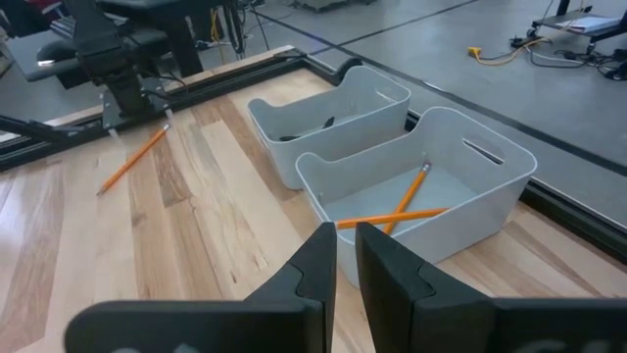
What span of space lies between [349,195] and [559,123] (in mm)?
2090

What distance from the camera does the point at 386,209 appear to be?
1.199 ft

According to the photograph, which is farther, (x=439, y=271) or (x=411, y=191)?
(x=411, y=191)

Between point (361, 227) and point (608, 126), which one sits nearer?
point (361, 227)

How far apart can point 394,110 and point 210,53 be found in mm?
3397

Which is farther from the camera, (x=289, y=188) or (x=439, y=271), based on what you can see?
(x=289, y=188)

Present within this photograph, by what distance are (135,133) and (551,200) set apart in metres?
0.650

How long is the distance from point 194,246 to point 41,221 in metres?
0.252

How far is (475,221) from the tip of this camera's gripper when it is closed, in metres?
0.219

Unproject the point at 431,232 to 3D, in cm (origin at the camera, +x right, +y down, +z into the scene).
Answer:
(9.5, 4.4, 25.6)

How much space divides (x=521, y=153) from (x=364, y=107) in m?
0.266

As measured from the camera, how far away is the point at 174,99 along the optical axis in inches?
25.74

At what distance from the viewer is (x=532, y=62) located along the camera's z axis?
2508mm

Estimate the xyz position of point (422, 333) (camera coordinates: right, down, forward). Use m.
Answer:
(0.019, 0.028, 0.056)

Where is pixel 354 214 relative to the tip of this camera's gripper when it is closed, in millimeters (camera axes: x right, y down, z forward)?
(35, 23, 257)

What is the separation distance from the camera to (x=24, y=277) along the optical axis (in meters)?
0.363

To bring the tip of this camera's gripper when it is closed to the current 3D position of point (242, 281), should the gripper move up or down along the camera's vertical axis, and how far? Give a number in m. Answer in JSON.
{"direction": "down", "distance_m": 0.087}

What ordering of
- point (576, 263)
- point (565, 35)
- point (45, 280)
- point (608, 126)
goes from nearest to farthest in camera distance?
point (576, 263) → point (45, 280) → point (608, 126) → point (565, 35)

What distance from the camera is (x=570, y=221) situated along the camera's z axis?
0.310 m

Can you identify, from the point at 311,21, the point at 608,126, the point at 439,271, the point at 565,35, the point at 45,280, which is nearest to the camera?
the point at 439,271

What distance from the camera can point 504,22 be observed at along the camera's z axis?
3.249m

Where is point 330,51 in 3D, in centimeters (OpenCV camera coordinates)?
(17.0, -130.7, 327.4)

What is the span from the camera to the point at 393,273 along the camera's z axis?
0.070 meters

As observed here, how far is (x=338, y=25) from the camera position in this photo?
12.869ft

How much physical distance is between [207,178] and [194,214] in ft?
0.227

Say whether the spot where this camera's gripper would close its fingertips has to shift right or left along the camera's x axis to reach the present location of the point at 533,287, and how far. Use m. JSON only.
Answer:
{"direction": "right", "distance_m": 0.182}

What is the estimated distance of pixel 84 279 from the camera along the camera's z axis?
35.0 centimetres
